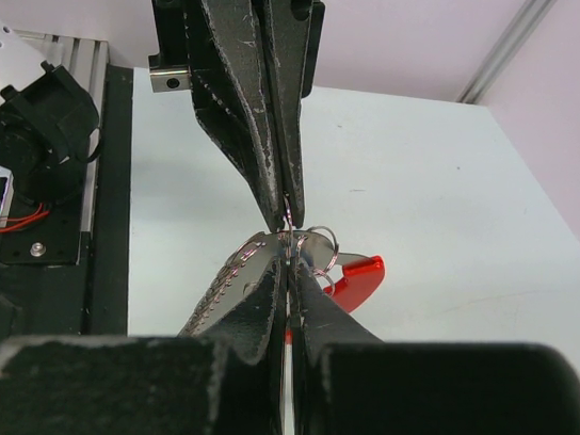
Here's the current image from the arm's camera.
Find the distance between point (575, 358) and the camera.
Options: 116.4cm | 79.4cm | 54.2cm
54.2cm
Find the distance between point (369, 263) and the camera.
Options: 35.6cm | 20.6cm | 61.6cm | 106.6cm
20.6cm
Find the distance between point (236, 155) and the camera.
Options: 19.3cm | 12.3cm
19.3cm
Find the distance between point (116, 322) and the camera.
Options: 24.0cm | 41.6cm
41.6cm
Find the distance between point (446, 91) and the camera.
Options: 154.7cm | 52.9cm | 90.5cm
90.5cm
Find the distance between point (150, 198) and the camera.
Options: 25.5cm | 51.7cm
51.7cm
